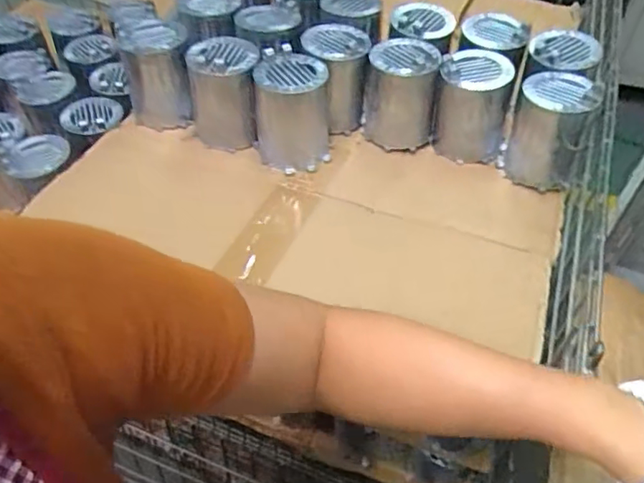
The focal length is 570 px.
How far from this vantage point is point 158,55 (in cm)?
71.6

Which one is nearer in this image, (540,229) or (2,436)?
(2,436)

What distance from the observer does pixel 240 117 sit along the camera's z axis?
71.8cm

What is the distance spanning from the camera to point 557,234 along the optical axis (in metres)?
0.685

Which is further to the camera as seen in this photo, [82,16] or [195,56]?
[82,16]

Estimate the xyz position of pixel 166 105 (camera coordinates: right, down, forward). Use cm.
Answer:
(-20.5, -17.9, 75.4)

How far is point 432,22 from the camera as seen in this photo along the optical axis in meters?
0.769

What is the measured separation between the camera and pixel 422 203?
0.703 m

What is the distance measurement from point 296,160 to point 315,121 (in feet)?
0.217

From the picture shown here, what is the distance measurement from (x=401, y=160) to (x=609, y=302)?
0.313m

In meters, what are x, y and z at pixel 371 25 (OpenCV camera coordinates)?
(0.067, -0.289, 0.767)

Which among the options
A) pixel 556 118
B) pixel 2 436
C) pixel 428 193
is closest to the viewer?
pixel 2 436

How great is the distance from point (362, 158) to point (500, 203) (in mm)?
184

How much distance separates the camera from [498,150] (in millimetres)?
755

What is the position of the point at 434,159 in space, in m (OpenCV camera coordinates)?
(0.150, -0.109, 0.763)

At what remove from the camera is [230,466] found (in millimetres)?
913

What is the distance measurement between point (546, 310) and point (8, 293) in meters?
0.532

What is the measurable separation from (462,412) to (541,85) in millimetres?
458

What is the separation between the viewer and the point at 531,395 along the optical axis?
1.161 ft

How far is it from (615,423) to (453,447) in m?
0.311

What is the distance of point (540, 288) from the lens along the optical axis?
0.618m

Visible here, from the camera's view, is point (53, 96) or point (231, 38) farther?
point (53, 96)

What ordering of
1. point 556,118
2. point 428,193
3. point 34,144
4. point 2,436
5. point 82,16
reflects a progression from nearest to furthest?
point 2,436
point 556,118
point 428,193
point 34,144
point 82,16
